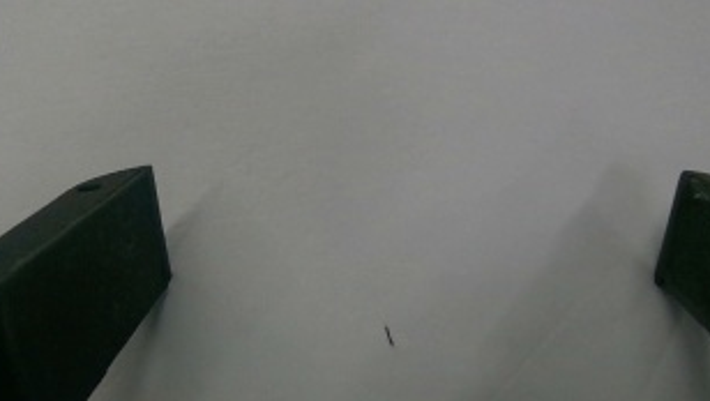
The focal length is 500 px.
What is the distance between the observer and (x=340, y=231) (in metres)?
0.104

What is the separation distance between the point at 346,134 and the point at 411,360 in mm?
50

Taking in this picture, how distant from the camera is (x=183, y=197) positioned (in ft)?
0.353

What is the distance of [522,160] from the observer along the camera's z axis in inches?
4.31

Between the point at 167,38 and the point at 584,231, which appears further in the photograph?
the point at 167,38

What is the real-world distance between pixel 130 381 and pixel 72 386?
3.0 cm

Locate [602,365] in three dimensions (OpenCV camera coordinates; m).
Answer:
(0.047, 0.031, 0.092)

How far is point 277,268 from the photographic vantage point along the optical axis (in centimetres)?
10.1

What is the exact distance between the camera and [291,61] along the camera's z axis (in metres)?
0.121

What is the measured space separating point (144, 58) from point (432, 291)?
8.7cm

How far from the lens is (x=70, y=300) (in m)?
0.065

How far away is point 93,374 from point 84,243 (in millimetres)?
18

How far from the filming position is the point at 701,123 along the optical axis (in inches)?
4.41

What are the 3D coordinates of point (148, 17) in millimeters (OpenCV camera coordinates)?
(-51, -46, 127)

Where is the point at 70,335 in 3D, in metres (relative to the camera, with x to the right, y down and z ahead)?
(-0.036, 0.017, 0.065)

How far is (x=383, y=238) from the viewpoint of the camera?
0.103 metres

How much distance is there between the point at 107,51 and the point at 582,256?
4.66 inches

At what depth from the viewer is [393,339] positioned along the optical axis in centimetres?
9.5

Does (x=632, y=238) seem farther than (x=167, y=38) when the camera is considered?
No

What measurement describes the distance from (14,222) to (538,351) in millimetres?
108

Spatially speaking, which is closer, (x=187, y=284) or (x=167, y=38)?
(x=187, y=284)
